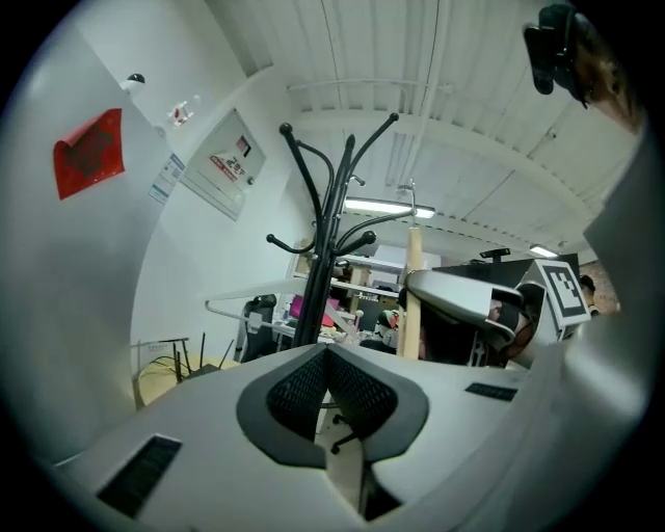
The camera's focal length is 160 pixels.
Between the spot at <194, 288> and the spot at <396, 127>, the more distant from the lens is the spot at <396, 127>.
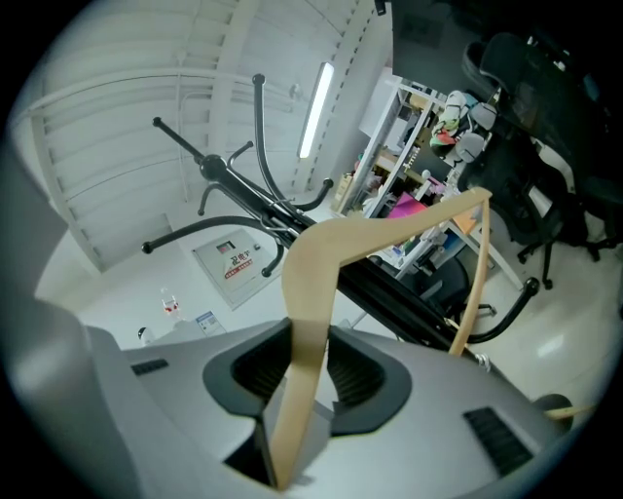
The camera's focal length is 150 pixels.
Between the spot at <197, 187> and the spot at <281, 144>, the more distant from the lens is the spot at <281, 144>.
